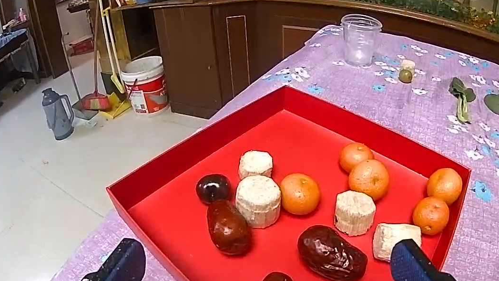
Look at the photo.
> Compared with panning left, does panning the camera right carry more or less chance of the stray orange near (x=445, y=183) blocking the middle of the view?
[A] more
[B] less
A
> With pixel x growing to the right, is the x of the small orange near (x=300, y=192) minus the x of the stray orange near (x=445, y=183) negative or positive?
[A] positive
[B] negative
B
